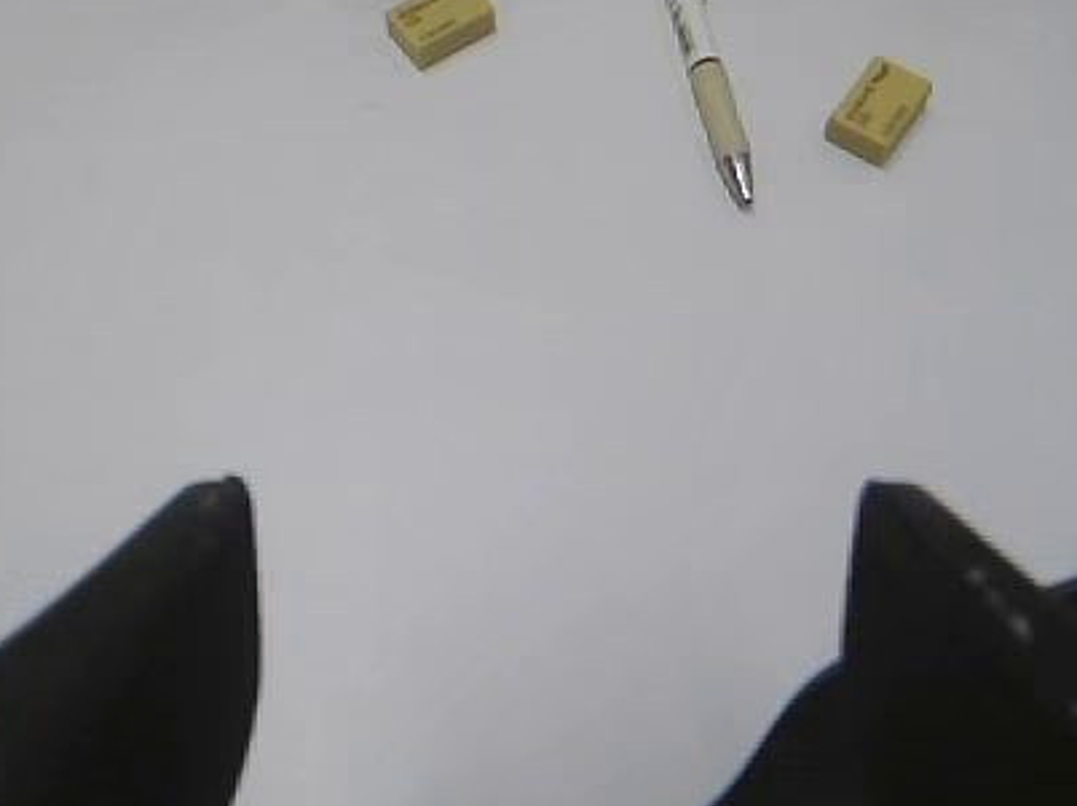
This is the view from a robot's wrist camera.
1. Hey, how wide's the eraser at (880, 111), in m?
About 0.022 m.
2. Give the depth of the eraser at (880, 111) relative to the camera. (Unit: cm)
Roughly 41.5 cm.
